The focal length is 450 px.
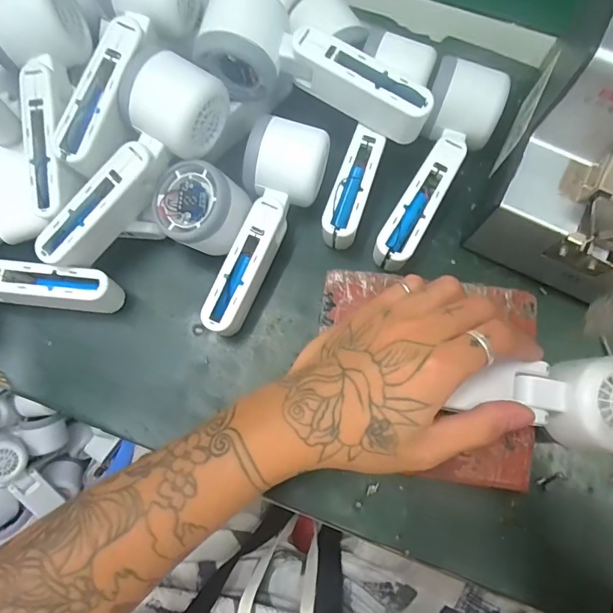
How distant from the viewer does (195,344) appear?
0.347 metres

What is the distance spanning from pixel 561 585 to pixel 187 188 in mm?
373

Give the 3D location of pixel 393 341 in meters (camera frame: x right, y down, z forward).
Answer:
(0.048, 0.019, 0.248)

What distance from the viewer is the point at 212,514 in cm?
25.1

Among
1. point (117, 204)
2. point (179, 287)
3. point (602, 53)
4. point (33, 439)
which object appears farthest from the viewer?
point (33, 439)

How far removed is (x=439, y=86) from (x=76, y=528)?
0.373 meters

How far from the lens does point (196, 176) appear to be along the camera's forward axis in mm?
315

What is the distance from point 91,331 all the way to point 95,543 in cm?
16.0

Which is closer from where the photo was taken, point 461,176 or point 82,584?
point 82,584

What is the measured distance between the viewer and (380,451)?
24.5 cm

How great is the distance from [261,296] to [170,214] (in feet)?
0.296

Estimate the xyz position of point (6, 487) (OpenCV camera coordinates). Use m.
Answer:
(-0.422, 0.255, 0.639)

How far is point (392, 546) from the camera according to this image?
312 millimetres

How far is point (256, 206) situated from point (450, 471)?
0.717 ft

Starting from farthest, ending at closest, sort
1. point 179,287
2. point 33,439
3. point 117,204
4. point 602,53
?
point 33,439 > point 179,287 > point 117,204 > point 602,53

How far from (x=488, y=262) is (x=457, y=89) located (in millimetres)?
131

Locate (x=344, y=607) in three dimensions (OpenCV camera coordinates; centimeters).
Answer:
(3.6, 29.0, 43.7)

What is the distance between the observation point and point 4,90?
0.341 metres

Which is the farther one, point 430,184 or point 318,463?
point 430,184

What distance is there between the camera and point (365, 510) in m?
0.319

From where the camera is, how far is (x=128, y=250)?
1.167ft

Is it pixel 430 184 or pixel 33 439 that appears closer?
pixel 430 184

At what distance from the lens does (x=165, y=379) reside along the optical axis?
0.342 meters
